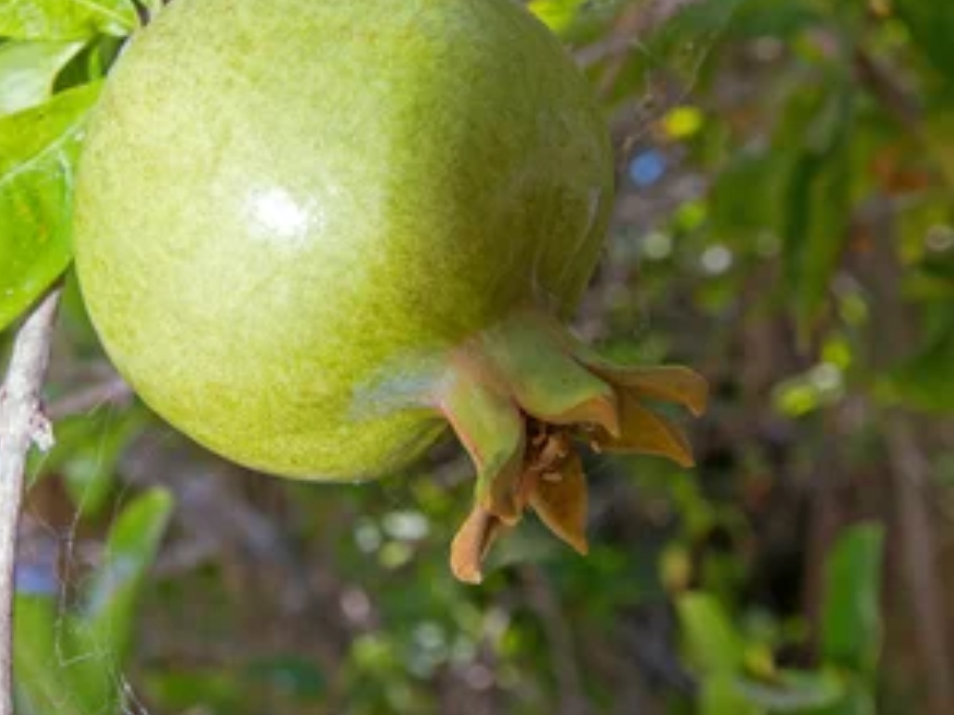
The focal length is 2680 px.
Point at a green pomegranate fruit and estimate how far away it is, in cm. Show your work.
Location: (364, 226)
Edges: (168, 11), (579, 546)
Size in pixels = √((579 - 168)² + (546 - 11)²) = 675 px
Physical size ≈ 8.7 cm
Depth = focal length × physical size / size in pixels = 2680 × 8.7 / 675 = 34.5 cm
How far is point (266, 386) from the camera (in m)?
0.34
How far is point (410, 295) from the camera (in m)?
0.34
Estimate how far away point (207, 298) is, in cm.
33.8
